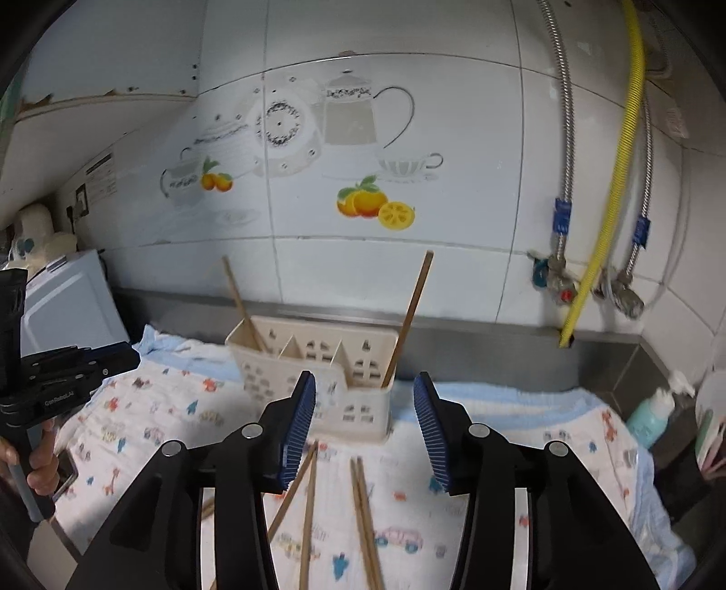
### closer one? point (595, 282) / point (458, 442)
Point (458, 442) is in front.

### Estimate depth: the printed cloth located at (545, 435). [centimeters] Roughly is fine.
Close to 31 cm.

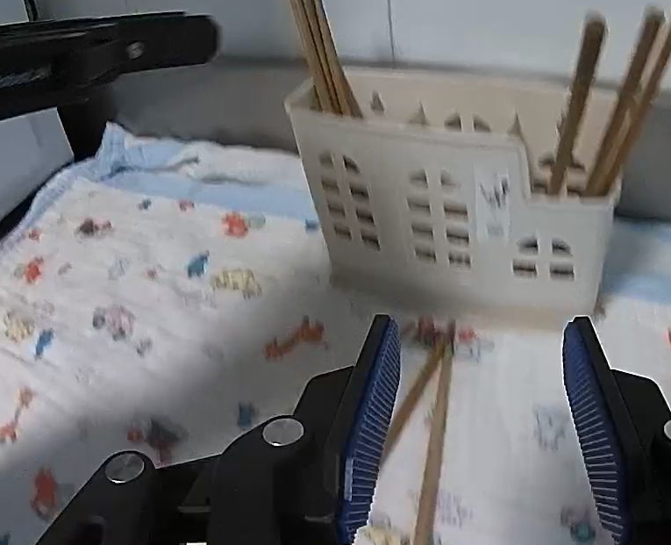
### closer one? point (66, 213) / the cream utensil holder located at (453, 205)
The cream utensil holder located at (453, 205) is in front.

### Estimate depth: point (216, 141). [centimeters] Roughly is fine.
Close to 55 cm.

